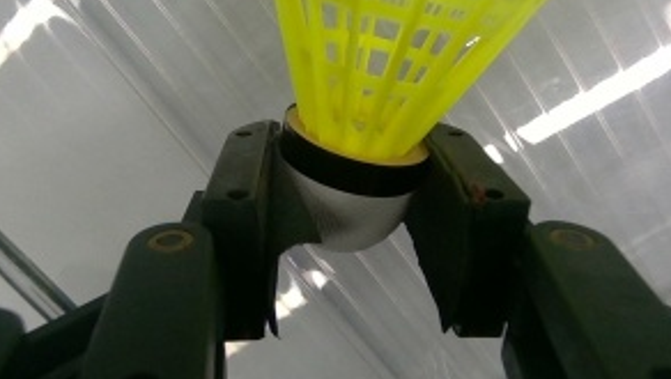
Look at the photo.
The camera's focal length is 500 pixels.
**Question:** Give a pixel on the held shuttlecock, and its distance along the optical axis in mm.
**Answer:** [407, 24], 74 millimetres

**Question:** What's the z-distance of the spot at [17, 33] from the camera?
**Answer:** 127 millimetres.

